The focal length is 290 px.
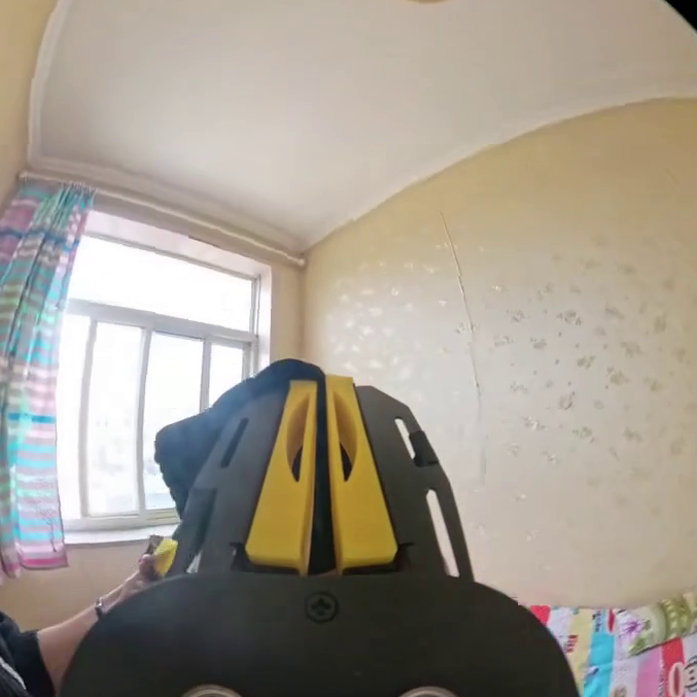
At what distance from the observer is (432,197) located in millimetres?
1580

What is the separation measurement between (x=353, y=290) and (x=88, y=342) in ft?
5.628

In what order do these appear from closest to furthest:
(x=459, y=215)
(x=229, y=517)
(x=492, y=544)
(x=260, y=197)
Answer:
1. (x=229, y=517)
2. (x=492, y=544)
3. (x=459, y=215)
4. (x=260, y=197)

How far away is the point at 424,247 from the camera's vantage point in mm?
1576

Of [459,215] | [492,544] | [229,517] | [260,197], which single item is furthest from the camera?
[260,197]

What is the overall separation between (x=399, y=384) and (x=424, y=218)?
0.972 metres

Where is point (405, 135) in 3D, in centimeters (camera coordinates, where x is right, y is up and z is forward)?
(33.8, 120.5, 139.1)

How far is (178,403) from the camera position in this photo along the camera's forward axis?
162.1cm

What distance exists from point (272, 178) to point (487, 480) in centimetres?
210.3

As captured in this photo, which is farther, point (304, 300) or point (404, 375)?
point (304, 300)

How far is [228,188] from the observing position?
1.741m

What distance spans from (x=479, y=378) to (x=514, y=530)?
0.696 m

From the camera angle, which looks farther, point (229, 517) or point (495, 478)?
point (495, 478)

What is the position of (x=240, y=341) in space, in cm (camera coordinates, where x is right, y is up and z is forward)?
(-80.6, 6.6, 206.8)

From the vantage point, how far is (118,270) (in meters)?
1.540

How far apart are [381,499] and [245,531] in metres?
0.035

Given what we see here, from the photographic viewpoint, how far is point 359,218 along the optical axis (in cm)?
199.1

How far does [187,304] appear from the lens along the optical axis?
1.873 metres

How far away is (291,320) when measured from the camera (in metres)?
2.199

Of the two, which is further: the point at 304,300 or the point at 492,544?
the point at 304,300

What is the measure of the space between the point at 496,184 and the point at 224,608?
1.771m

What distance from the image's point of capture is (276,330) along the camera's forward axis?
2.087 metres

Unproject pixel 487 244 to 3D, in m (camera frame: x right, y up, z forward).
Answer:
(0.691, 0.526, 1.317)
